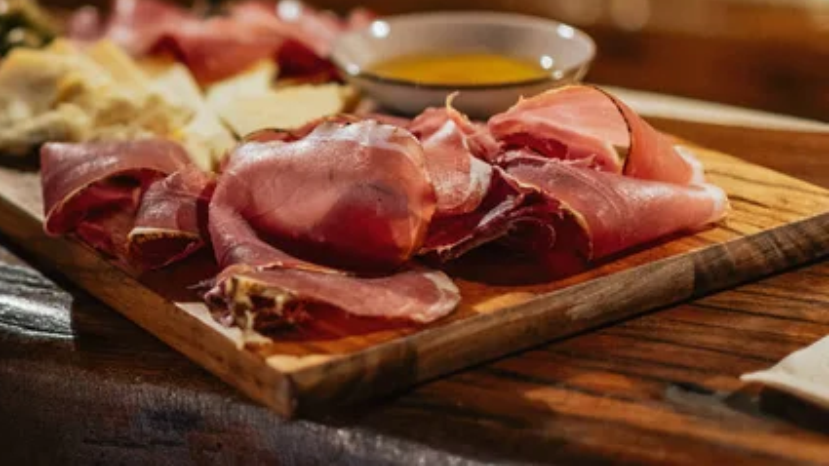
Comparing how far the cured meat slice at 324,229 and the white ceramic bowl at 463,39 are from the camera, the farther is the white ceramic bowl.
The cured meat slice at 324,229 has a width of 7.7cm.
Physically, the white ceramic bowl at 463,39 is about 11.6cm in length.
